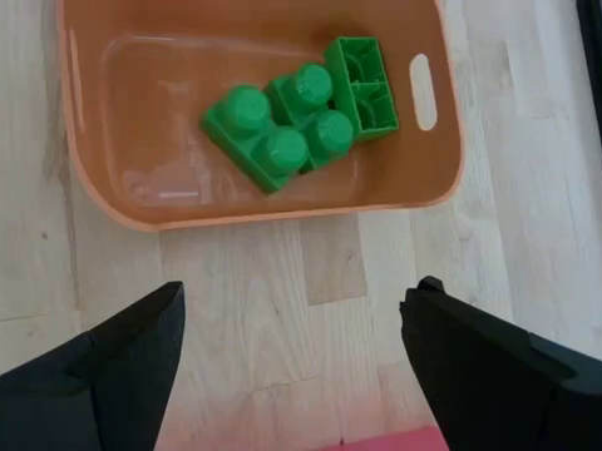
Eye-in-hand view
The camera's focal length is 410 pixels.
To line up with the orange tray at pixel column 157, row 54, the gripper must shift left.
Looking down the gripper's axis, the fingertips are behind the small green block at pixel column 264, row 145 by fourteen centimetres.
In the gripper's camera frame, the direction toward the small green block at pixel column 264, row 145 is up.
